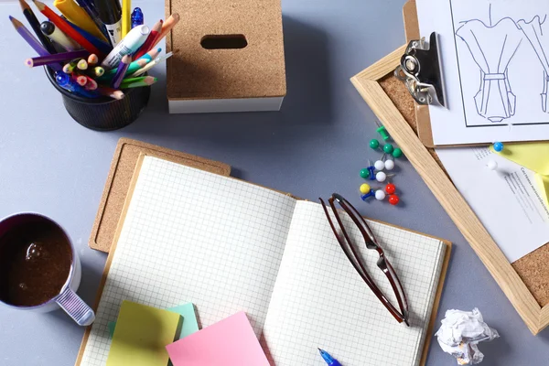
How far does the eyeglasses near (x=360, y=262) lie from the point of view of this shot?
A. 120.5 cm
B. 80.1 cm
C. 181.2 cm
B
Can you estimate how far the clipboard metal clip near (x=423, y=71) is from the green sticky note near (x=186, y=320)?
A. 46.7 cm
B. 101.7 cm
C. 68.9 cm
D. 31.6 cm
D
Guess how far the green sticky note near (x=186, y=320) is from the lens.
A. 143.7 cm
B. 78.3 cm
B
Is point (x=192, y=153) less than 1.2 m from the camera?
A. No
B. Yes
B
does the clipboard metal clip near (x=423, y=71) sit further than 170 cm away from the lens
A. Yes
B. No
B
